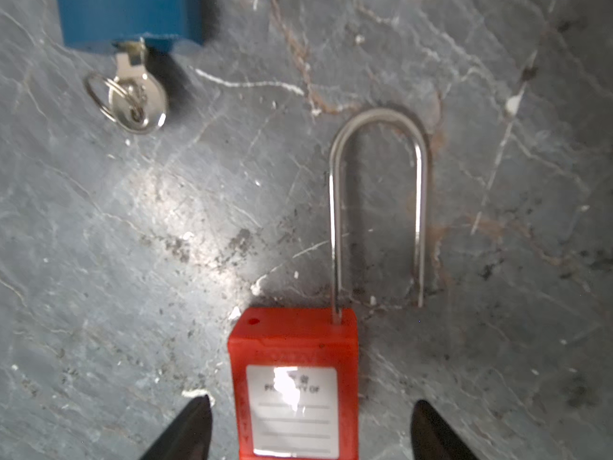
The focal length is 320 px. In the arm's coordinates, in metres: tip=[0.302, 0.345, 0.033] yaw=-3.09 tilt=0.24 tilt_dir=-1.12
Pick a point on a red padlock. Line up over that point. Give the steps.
Red padlock: pixel (294, 348)
Going straight down, the gripper lands at: (308, 407)
Offset right in the picture: about -0.004 m
Offset up in the picture: about 0.018 m
Picture right, in the arm's axes = (cos(yaw), sin(yaw)) = (cos(-3.09), sin(-3.09)) = (-0.999, -0.052)
Picture up, in the arm's axes = (-sin(yaw), cos(yaw)) = (0.052, -0.999)
Move = offset right * picture right + offset up * picture up = -0.004 * (-0.999, -0.052) + 0.018 * (0.052, -0.999) = (0.005, -0.018) m
New position = tip + move = (0.302, 0.345) + (0.005, -0.018) = (0.307, 0.327) m
Length of the move = sqrt(0.005^2 + (-0.018)^2) = 0.019 m
Lined up before the move (within 0.02 m)? 0.019 < 0.02, so yes
